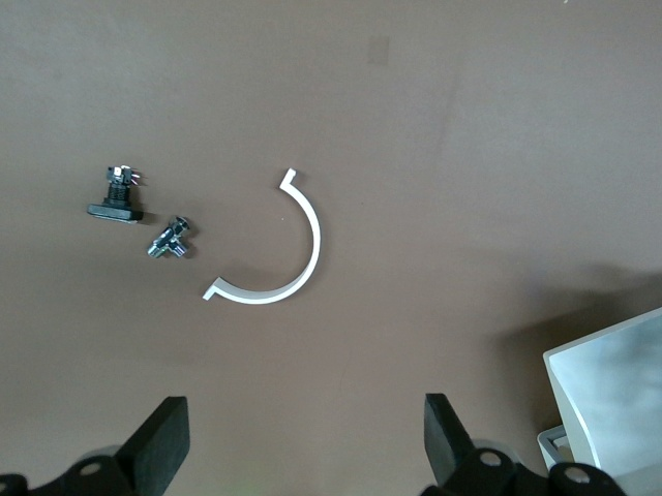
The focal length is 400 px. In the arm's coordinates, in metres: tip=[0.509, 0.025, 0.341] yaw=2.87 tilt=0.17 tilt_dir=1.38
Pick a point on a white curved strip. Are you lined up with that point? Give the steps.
White curved strip: at (221, 288)
Going straight down, the gripper lands at: (321, 232)
Gap right in the picture ≈ -0.129 m
Gap up in the picture ≈ -0.067 m
Picture right, in the arm's axes = (cos(yaw), sin(yaw)) = (cos(2.87), sin(2.87)) = (-0.963, 0.268)
Picture up, in the arm's axes = (-sin(yaw), cos(yaw)) = (-0.268, -0.963)
Move = gap right × picture right + gap up × picture up = -0.129 × (-0.963, 0.268) + (-0.067) × (-0.268, -0.963) = (0.142, 0.030) m
Target = tip + move = (0.509, 0.025) + (0.142, 0.030) = (0.651, 0.055) m
Length of the move = √(0.142² + 0.030²) = 0.145 m
Lined up (within 0.02 m)? 0.145 ≥ 0.02, so no
